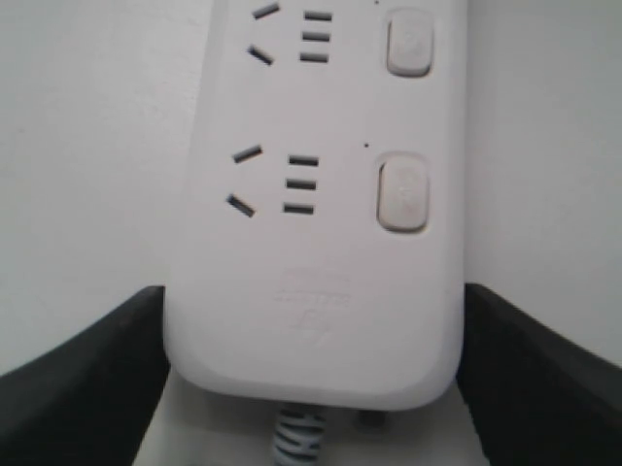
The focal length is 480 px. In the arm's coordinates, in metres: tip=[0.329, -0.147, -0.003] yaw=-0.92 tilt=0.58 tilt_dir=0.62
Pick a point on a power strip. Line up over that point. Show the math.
Power strip: at (316, 285)
Where the gripper would land: (315, 338)
Error right in the image ≈ 0.000 m
Error up in the image ≈ 0.011 m
Image right, in the arm's axes = (cos(yaw), sin(yaw)) = (cos(-0.92), sin(-0.92)) = (0.606, -0.796)
Image up, in the arm's axes = (-sin(yaw), cos(yaw)) = (0.796, 0.606)
Move = error right × image right + error up × image up = 0.000 × (0.606, -0.796) + 0.011 × (0.796, 0.606) = (0.009, 0.007) m
Goal = tip + move = (0.329, -0.147) + (0.009, 0.007) = (0.338, -0.140) m
Length of the move = √(0.009² + 0.007²) = 0.011 m
Lined up before the move (within 0.02 m)? 0.011 < 0.02, so yes
